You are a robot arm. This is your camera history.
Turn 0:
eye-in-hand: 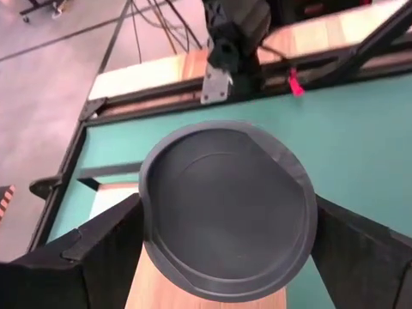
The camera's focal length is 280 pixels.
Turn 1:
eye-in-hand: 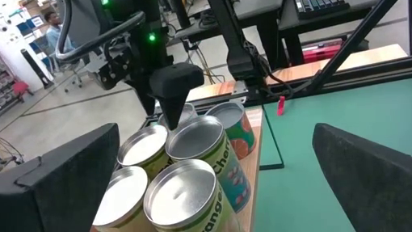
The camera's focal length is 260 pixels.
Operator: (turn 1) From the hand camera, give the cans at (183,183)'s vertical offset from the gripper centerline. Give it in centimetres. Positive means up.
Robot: -10.0
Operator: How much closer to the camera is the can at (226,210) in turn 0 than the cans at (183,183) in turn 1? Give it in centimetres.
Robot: 12.7
